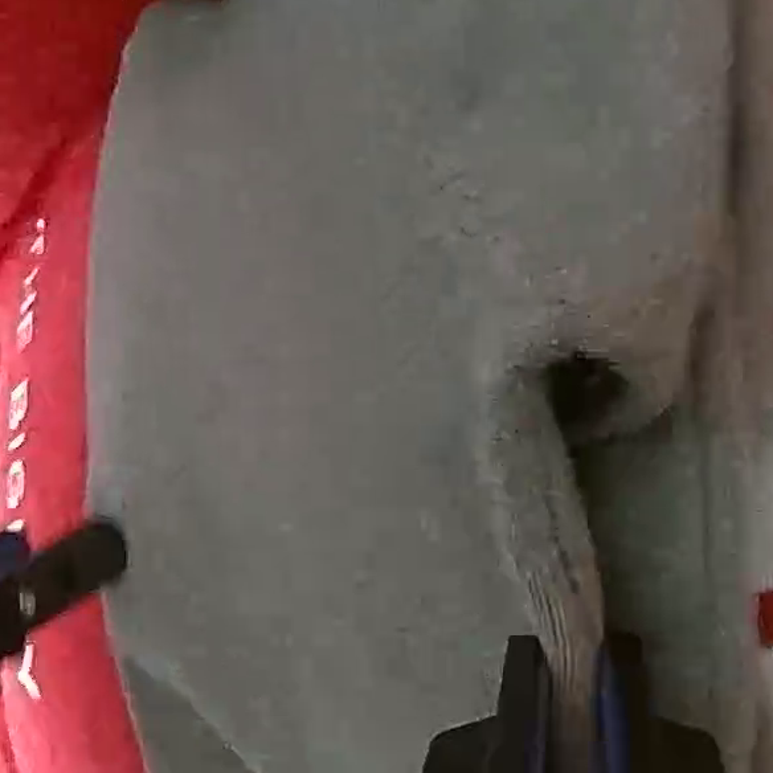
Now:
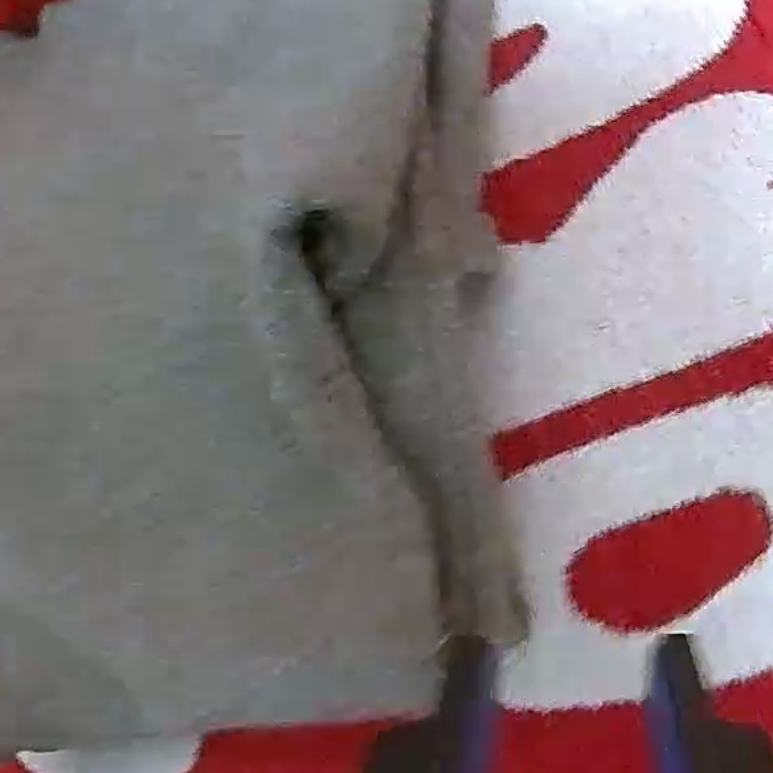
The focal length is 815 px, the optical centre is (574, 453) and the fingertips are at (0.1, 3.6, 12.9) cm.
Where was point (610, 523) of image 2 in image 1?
out of view
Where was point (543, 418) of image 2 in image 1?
out of view
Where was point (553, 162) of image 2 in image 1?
out of view
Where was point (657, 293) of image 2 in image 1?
out of view
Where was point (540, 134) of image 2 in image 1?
out of view
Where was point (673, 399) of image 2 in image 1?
out of view
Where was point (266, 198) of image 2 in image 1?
[517, 292]
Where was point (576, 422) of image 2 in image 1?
out of view
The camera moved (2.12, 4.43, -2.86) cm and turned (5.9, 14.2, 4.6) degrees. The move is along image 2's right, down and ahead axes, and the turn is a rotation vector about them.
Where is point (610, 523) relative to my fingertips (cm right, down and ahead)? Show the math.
Same point in image 1: out of view, so can't triangulate
Estimated depth ≈ 17.0 cm
Right of the camera = (x - centre x) * depth / focal length = (610 - 574) * 17.0 / 815 = 0.8 cm
Down from the camera = (y - centre y) * depth / focal length = (523 - 453) * 17.0 / 815 = 1.5 cm
Offset = (right, down, depth) - fingertips = (0.8, 1.5, 17.0) - (0.1, 3.6, 12.9) = (0.7, -2.1, 4.1) cm
Between the fingers? no
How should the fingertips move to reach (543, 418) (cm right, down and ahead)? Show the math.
Same point in image 1: out of view, so can't triangulate
Estimated depth ≈ 17.8 cm
Right of the camera = (x - centre x) * depth / focal length = (543 - 574) * 17.8 / 815 = -0.7 cm
Down from the camera = (y - centre y) * depth / focal length = (418 - 453) * 17.8 / 815 = -0.8 cm
Offset = (right, down, depth) - fingertips = (-0.7, -0.8, 17.8) - (0.1, 3.6, 12.9) = (-0.8, -4.4, 4.9) cm
Between the fingers? no
